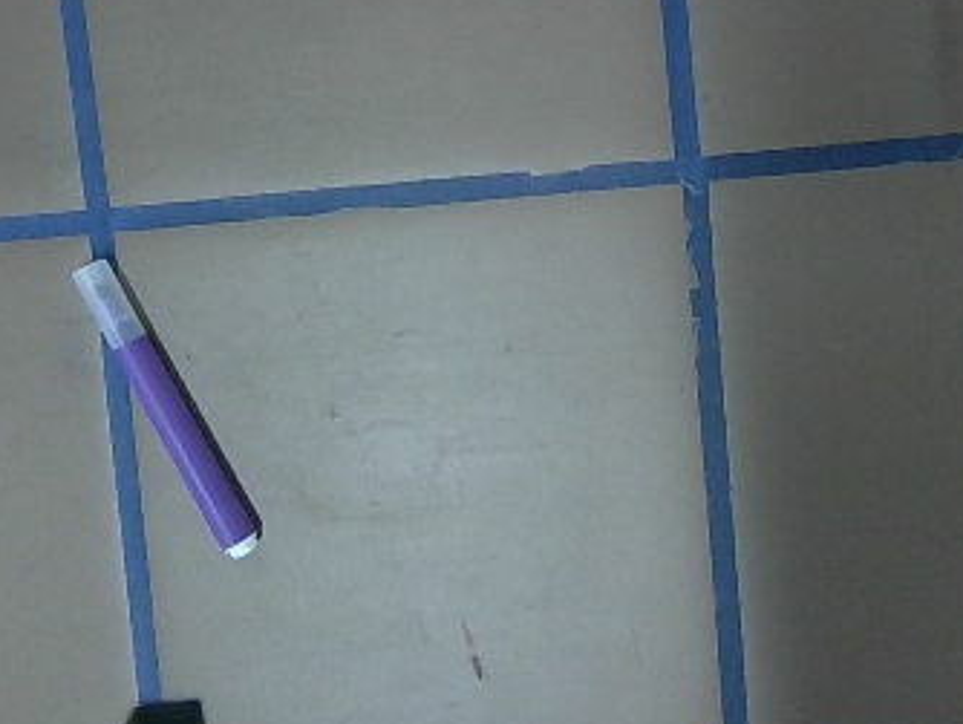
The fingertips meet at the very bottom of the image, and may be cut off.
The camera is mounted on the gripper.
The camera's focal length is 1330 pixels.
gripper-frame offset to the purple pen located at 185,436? Left 5.5 inches / down 2.4 inches / forward 14.7 inches
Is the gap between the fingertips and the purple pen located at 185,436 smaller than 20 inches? Yep
